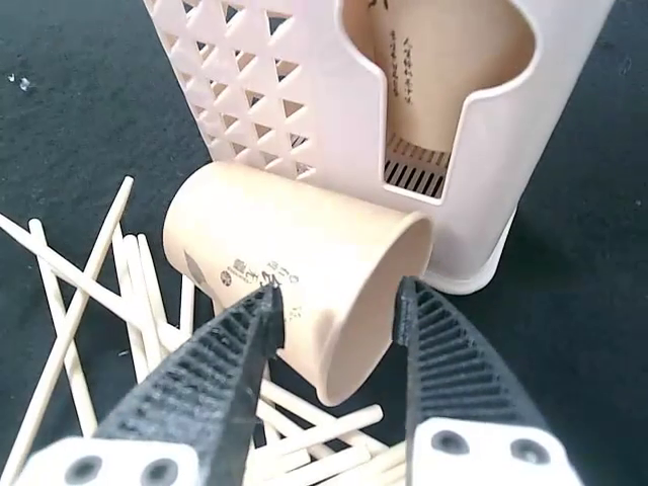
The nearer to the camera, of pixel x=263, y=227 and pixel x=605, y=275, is pixel x=263, y=227.
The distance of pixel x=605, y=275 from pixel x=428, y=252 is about 83 mm.
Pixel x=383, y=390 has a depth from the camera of 179 mm.
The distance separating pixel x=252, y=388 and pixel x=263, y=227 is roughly 61 mm.
